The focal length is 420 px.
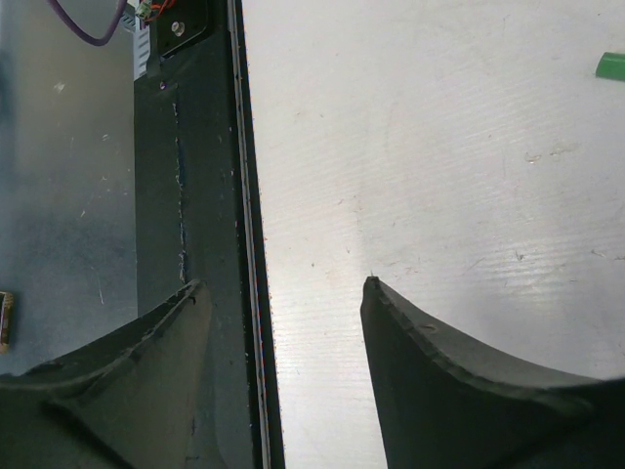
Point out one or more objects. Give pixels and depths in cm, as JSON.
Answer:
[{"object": "flat white desk", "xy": [460, 195], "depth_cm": 25.9}]

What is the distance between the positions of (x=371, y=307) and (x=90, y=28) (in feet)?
1.803

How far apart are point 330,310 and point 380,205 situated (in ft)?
0.261

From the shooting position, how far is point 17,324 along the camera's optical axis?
51.9 cm

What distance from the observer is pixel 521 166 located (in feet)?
0.801

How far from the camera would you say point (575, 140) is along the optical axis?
0.232 metres

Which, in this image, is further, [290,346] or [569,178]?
[290,346]

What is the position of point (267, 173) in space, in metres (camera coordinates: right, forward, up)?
(-0.037, 0.336, 0.049)

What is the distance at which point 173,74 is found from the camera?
40.8cm

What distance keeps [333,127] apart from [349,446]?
22.0 cm

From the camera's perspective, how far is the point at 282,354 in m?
0.310

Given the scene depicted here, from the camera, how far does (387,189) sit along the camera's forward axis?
0.284 metres

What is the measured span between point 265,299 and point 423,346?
0.808 feet

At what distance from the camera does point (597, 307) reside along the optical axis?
0.720 feet

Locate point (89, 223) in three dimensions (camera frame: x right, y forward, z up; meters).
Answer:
(-0.251, 0.458, 0.013)

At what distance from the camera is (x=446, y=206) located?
26.3 cm

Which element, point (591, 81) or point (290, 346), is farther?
point (290, 346)

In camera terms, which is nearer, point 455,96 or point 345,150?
point 455,96
